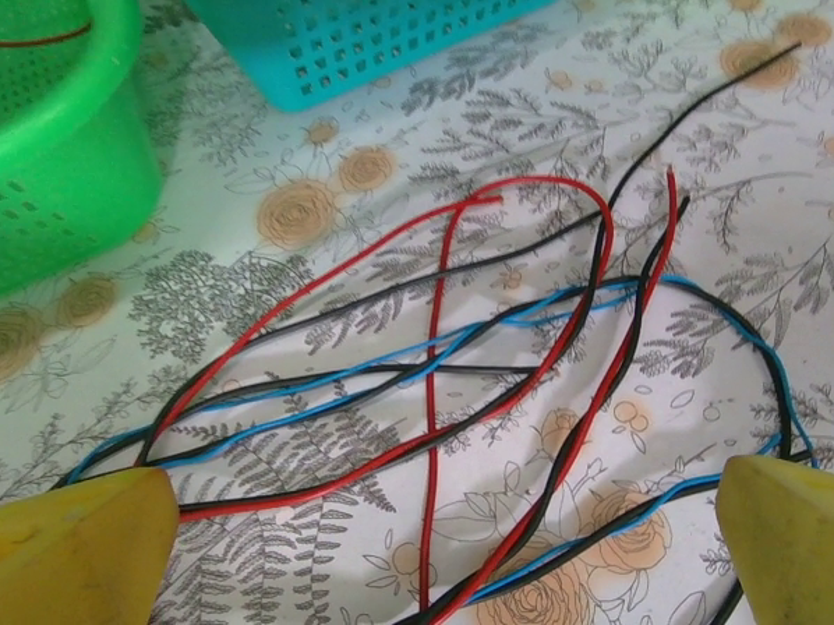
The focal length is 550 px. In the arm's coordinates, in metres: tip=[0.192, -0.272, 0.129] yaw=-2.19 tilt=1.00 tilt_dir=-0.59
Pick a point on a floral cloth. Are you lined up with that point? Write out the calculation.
Floral cloth: pixel (564, 91)
Going straight down, the gripper lands at: (458, 556)
Gap right in the picture ≈ 0.064 m
Gap up in the picture ≈ 0.227 m
Picture right, in the arm's axes = (cos(yaw), sin(yaw)) = (cos(-2.19), sin(-2.19)) = (-0.580, -0.814)
Picture up, in the arm's axes = (-sin(yaw), cos(yaw)) = (0.814, -0.580)
Move = gap right * picture right + gap up * picture up = 0.064 * (-0.580, -0.814) + 0.227 * (0.814, -0.580) = (0.148, -0.184) m
Goal = tip + move = (0.192, -0.272) + (0.148, -0.184) = (0.340, -0.456) m
Length of the move = sqrt(0.148^2 + (-0.184)^2) = 0.236 m
Lined up (within 0.02 m)? 0.236 >= 0.02, so no
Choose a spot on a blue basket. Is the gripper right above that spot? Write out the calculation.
Blue basket: pixel (315, 25)
Going straight down, the gripper lands at: (458, 556)
Gap right in the picture ≈ -0.057 m
Gap up in the picture ≈ 0.211 m
Picture right, in the arm's axes = (cos(yaw), sin(yaw)) = (cos(-2.19), sin(-2.19)) = (-0.580, -0.814)
Picture up, in the arm's axes = (-sin(yaw), cos(yaw)) = (0.814, -0.580)
Move = gap right * picture right + gap up * picture up = -0.057 * (-0.580, -0.814) + 0.211 * (0.814, -0.580) = (0.205, -0.076) m
Goal = tip + move = (0.192, -0.272) + (0.205, -0.076) = (0.397, -0.348) m
Length of the move = sqrt(0.205^2 + (-0.076)^2) = 0.219 m
Lined up (within 0.02 m)? 0.219 >= 0.02, so no
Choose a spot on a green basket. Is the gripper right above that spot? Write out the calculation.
Green basket: pixel (71, 170)
Going straight down, the gripper lands at: (458, 556)
Gap right in the picture ≈ -0.143 m
Gap up in the picture ≈ 0.128 m
Picture right, in the arm's axes = (cos(yaw), sin(yaw)) = (cos(-2.19), sin(-2.19)) = (-0.580, -0.814)
Picture up, in the arm's axes = (-sin(yaw), cos(yaw)) = (0.814, -0.580)
Move = gap right * picture right + gap up * picture up = -0.143 * (-0.580, -0.814) + 0.128 * (0.814, -0.580) = (0.187, 0.042) m
Goal = tip + move = (0.192, -0.272) + (0.187, 0.042) = (0.379, -0.230) m
Length of the move = sqrt(0.187^2 + 0.042^2) = 0.192 m
Lined up (within 0.02 m)? 0.192 >= 0.02, so no
